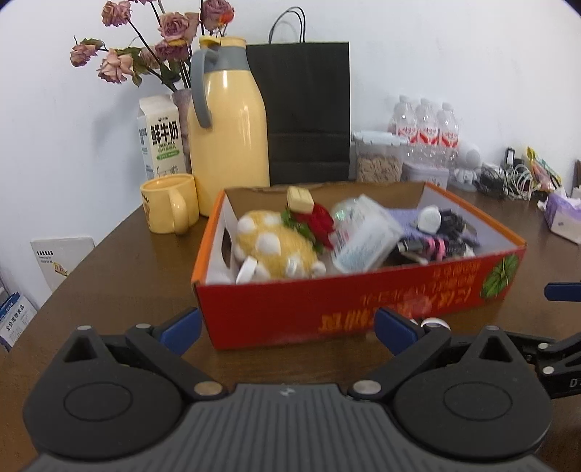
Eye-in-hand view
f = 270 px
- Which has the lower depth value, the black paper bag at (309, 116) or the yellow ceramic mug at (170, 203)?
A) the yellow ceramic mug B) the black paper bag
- A) the yellow ceramic mug
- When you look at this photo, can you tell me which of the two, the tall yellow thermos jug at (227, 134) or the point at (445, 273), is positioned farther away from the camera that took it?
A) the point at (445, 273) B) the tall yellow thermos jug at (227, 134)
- B) the tall yellow thermos jug at (227, 134)
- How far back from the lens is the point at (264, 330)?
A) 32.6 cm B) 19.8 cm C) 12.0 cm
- B) 19.8 cm
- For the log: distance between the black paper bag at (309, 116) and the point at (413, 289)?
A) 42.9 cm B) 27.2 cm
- A) 42.9 cm
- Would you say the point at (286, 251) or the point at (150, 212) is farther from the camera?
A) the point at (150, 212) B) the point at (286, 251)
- A) the point at (150, 212)
